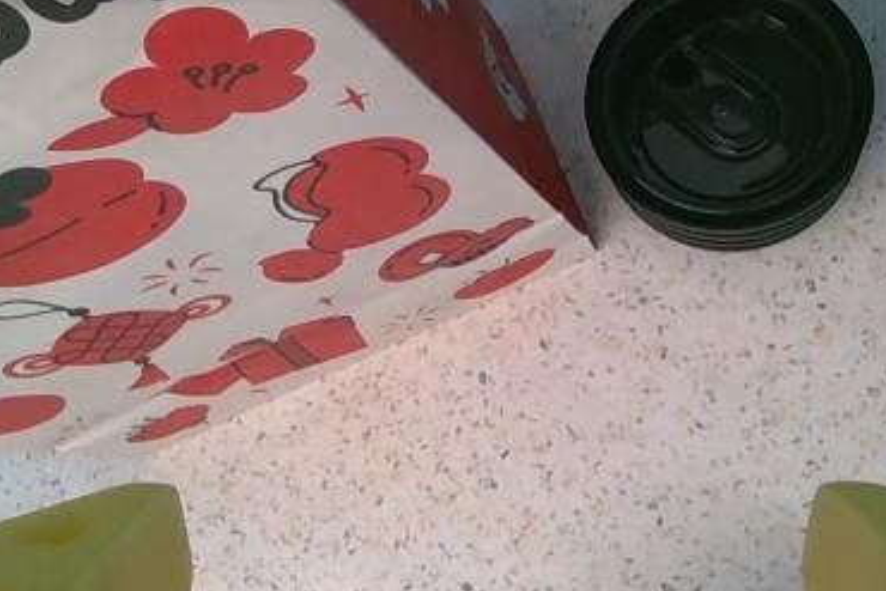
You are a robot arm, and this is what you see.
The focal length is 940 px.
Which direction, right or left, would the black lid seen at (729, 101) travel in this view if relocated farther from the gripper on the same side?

right

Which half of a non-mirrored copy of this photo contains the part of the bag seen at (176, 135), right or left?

left

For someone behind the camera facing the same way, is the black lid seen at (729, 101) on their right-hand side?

yes

